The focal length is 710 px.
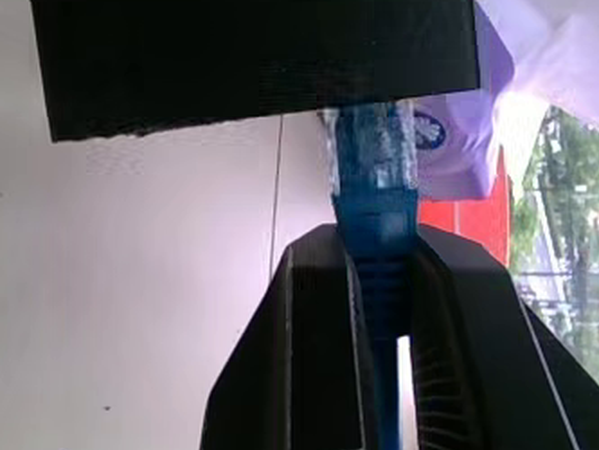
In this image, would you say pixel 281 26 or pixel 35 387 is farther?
pixel 35 387

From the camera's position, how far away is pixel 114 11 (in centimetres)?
7.8

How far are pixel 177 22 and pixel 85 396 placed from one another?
0.153 m

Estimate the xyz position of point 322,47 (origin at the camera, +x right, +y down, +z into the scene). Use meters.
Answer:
(0.003, -0.020, 0.079)

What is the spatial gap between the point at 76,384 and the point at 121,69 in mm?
142

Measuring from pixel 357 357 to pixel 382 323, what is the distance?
0.87 inches

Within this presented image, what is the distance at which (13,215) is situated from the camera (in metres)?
0.182

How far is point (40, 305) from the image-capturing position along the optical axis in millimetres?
189

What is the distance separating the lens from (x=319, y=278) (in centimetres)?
8.4

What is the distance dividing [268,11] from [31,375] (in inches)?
5.55

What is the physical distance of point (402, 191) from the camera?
0.089 metres

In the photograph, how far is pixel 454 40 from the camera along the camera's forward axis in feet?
0.259

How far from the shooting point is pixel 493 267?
3.33 inches

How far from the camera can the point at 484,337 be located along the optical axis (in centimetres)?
7.2

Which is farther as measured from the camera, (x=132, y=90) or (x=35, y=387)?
(x=35, y=387)

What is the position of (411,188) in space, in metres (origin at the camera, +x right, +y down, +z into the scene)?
(0.014, -0.005, 0.089)

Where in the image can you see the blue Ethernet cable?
(376, 224)
